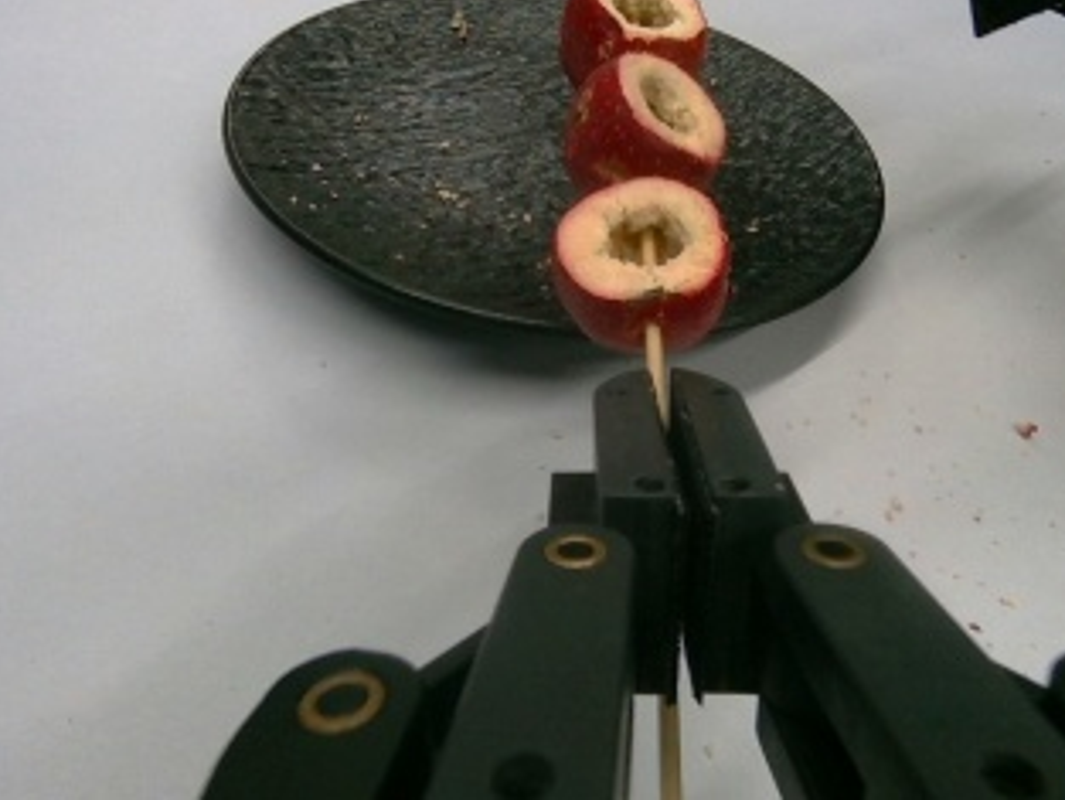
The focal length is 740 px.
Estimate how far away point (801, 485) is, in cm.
18.1
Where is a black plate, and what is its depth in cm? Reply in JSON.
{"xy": [396, 107], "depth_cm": 24.8}
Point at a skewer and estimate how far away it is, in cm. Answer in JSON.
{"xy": [661, 382], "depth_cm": 10.5}
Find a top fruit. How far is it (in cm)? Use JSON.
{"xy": [624, 18], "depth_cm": 13.5}
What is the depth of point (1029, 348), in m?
0.23
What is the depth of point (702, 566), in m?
0.08
